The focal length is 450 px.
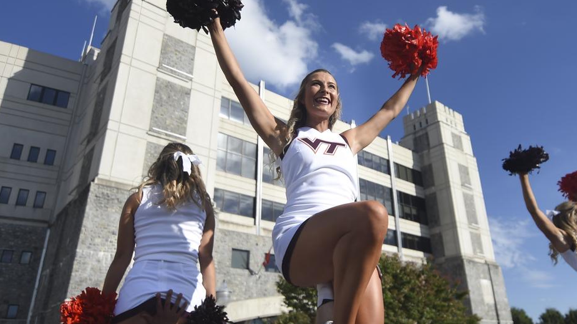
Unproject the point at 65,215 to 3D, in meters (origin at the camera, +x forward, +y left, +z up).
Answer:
(23.86, 11.61, -2.79)

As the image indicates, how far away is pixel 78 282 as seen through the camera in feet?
64.1

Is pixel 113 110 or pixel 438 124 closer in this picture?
pixel 113 110

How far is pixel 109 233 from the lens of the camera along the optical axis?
21.1m

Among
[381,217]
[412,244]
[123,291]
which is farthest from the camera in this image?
[412,244]

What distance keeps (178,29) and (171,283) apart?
2605cm

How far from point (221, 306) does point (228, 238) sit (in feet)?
74.7

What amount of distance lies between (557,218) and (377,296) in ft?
10.7

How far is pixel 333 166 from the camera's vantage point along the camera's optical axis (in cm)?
270

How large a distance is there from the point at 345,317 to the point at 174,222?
5.71ft

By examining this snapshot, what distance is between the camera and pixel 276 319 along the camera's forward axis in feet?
75.6

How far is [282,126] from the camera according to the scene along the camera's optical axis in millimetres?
3206

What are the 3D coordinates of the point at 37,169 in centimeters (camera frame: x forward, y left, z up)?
(2741, 1493, -47)

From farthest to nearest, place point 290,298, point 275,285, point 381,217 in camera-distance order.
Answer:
1. point 275,285
2. point 290,298
3. point 381,217

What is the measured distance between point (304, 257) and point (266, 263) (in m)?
24.4

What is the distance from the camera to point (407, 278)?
2076 centimetres

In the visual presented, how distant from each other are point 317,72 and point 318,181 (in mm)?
1059

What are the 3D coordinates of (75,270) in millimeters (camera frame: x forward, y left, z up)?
(19651, 9116, -4664)

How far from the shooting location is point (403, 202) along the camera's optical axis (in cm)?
3847

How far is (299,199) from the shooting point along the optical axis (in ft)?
8.40

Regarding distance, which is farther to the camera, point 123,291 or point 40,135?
point 40,135

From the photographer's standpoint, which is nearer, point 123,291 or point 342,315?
point 342,315

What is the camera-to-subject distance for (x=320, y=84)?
10.6 feet
